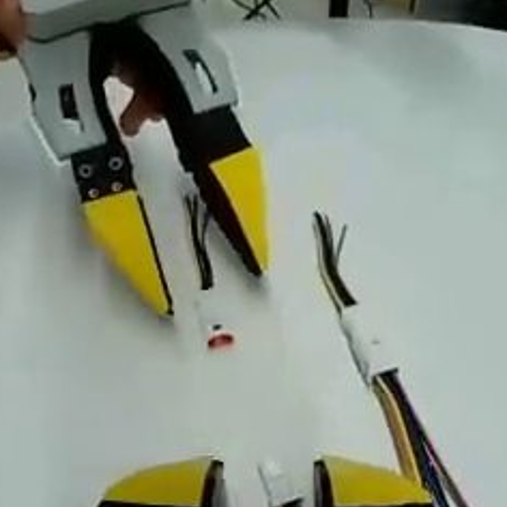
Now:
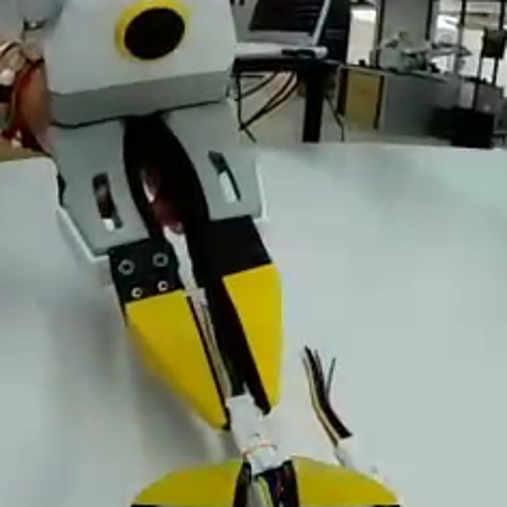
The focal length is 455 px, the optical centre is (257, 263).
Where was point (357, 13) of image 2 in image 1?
out of view
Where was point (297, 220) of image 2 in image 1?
[316, 94]
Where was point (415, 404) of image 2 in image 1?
[428, 286]
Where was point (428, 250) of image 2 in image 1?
[453, 128]
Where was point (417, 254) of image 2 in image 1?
[441, 131]
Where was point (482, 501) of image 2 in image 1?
[490, 399]
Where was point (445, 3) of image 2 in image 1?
out of view
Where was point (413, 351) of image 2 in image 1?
[430, 229]
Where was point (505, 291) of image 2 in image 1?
out of view
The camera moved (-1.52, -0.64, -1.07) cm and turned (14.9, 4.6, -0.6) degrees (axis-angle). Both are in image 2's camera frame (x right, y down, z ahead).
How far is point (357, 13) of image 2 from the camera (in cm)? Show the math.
In image 1: out of view, so can't triangulate
Depth by eye ≈ 565.3 cm
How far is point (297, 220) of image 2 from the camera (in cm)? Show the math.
In image 1: (316, 94)
Lens distortion: too large to triangulate
Depth by eye ≈ 41.1 cm
